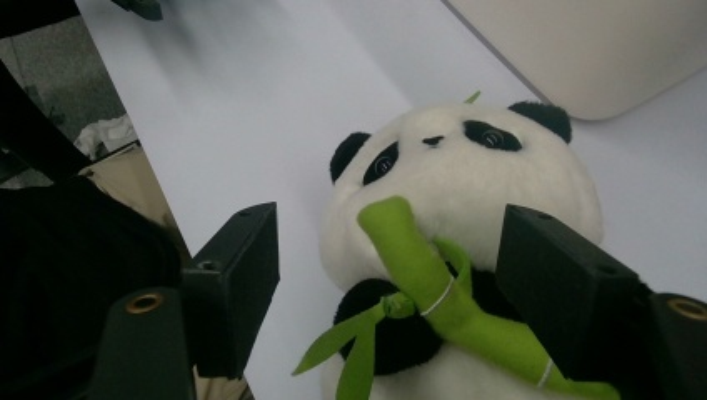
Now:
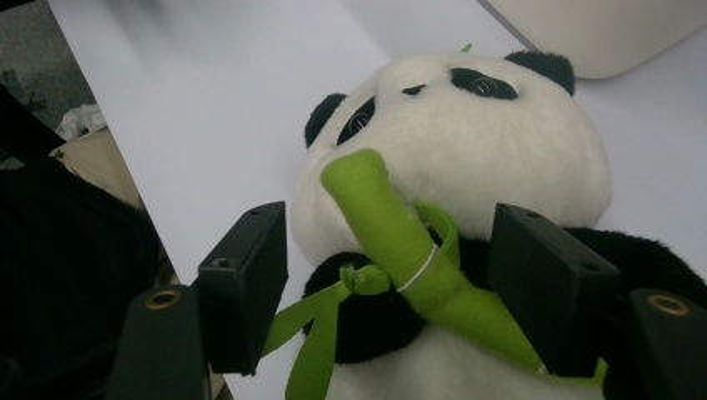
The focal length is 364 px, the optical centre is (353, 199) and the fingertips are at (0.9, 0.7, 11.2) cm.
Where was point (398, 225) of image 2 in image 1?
[423, 261]
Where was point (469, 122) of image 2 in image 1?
[480, 172]
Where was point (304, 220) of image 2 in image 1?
[334, 249]
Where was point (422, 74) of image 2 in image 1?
[440, 126]
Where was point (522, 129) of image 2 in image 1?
[525, 178]
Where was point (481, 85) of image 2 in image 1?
[490, 137]
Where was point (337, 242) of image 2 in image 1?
[364, 269]
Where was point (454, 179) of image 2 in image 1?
[468, 220]
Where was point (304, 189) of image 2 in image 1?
[333, 221]
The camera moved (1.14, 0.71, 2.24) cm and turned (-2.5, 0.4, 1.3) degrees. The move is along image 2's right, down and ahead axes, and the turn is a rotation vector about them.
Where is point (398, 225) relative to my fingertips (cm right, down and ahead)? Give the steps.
Match in image 1: (423, 261)
Lens distortion: small
Corrected for the turn = (423, 261) rotated by (2.5, -0.4, -1.3) degrees = (421, 243)
Shift in x = 421 - 398 = 23 px
Pixels from centre = 421 - 353 = 68 px
Depth = (focal length * move right - pixels from centre * move ahead) / shift = (364 * 1.14 - 68 * 2.24) / 23 = (414.96 - 152.32) / 23 = 262.64 / 23 = 11.4 cm
Right of the camera = (x - centre x) * depth / focal length = (398 - 353) * 11.4 / 364 = 1.4 cm
Down from the camera = (y - centre y) * depth / focal length = (225 - 199) * 11.4 / 364 = 0.8 cm
Offset = (right, down, depth) - fingertips = (1.4, 0.8, 11.4) - (0.9, 0.7, 11.2) = (0.5, 0.1, 0.2) cm
Would the fingertips close on that exact spot? yes
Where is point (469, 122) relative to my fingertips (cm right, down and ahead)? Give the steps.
Match in image 1: (480, 172)
Lens distortion: small
Corrected for the turn = (480, 172) rotated by (2.5, -0.4, -1.3) degrees = (477, 153)
Shift in y = 153 - 122 = 31 px
Pixels from centre = 153 - 199 = -46 px
Depth = (focal length * move down - pixels from centre * move ahead) / shift = (364 * 0.71 - (-46) * 2.24) / 31 = (258.44 - (-103.04)) / 31 = 361.48 / 31 = 11.7 cm
Right of the camera = (x - centre x) * depth / focal length = (469 - 353) * 11.7 / 364 = 3.7 cm
Down from the camera = (y - centre y) * depth / focal length = (122 - 199) * 11.7 / 364 = -2.5 cm
Offset = (right, down, depth) - fingertips = (3.7, -2.5, 11.7) - (0.9, 0.7, 11.2) = (2.8, -3.2, 0.5) cm
Would the fingertips close on that exact spot? no
